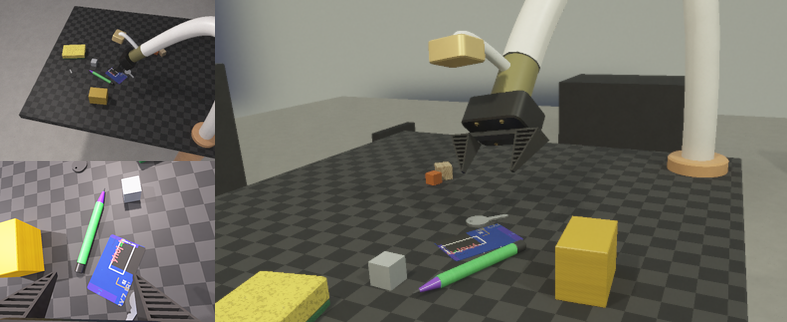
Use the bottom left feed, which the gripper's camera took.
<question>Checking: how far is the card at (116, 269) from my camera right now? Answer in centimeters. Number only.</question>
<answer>18.7</answer>
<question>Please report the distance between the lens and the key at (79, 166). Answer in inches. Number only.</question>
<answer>9.2</answer>
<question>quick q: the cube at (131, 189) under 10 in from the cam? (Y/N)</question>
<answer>Y</answer>
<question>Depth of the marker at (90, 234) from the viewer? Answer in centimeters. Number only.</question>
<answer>19.3</answer>
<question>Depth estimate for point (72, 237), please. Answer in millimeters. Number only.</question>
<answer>210</answer>
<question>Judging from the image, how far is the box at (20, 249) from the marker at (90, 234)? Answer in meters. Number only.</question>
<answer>0.091</answer>
